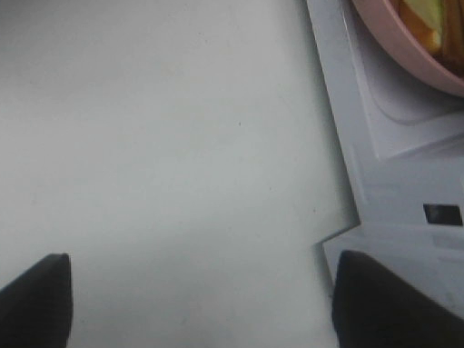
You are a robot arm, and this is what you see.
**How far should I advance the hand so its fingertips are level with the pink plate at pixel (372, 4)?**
About 15.5 cm.

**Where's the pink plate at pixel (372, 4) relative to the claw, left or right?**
Right.

